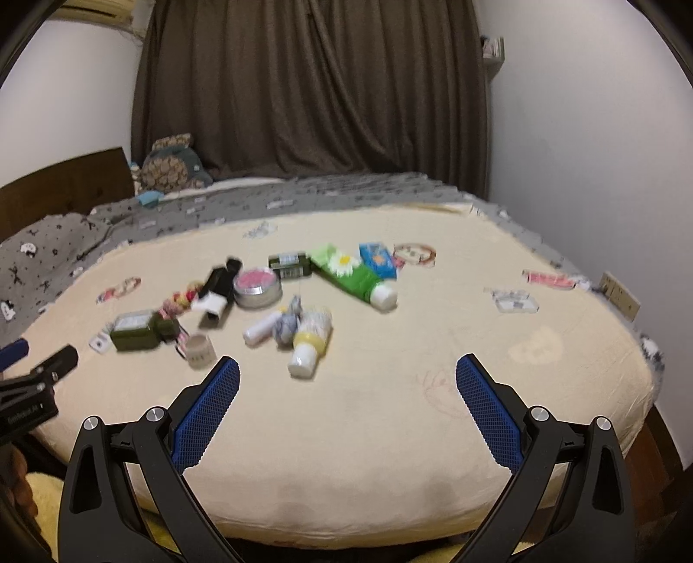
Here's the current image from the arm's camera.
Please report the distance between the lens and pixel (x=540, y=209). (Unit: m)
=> Approximately 1.220 m.
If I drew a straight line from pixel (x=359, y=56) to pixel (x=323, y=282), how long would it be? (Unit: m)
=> Estimated: 1.685 m.
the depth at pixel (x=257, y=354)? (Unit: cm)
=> 26.8 cm, roughly.
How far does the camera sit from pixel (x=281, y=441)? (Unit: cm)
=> 18.2 cm, roughly.
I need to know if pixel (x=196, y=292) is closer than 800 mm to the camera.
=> yes
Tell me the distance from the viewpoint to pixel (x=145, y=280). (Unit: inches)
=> Roughly 17.5 in from the viewpoint.
